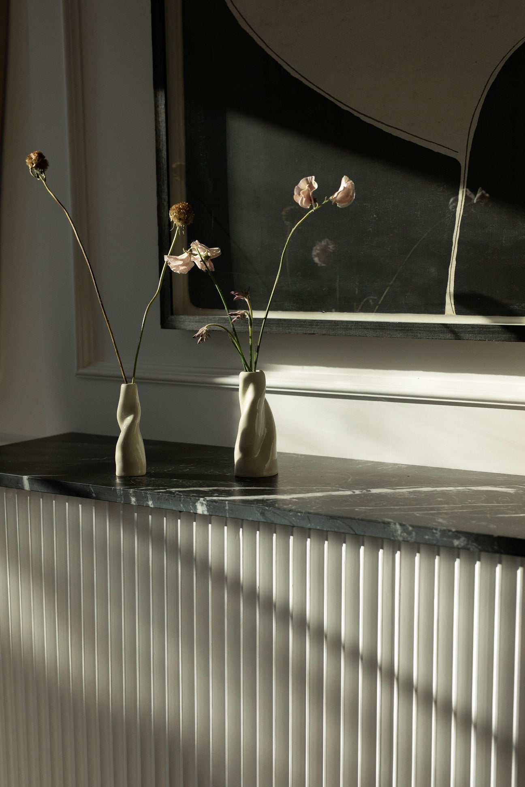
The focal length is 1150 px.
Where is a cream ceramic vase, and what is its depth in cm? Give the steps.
Location: (255, 429)
Opposite edges: (252, 371), (257, 477)
Size in the image = √((257 − 252)² + (477 − 371)²) = 106 px
True size ≈ 18.0 cm
Depth = focal length × true size / size in the image = 1150 × 18.0 / 106 = 195.3 cm
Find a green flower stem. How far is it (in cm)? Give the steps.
Location: (90, 270)
Opposite edges: (42, 174), (126, 381)
Size in the image = √((126 − 42)² + (381 − 174)²) = 223 px
True size ≈ 38.0 cm
Depth = focal length × true size / size in the image = 1150 × 38.0 / 223 = 196.0 cm
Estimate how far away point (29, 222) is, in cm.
239.7
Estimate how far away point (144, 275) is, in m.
2.27
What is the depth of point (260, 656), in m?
1.82
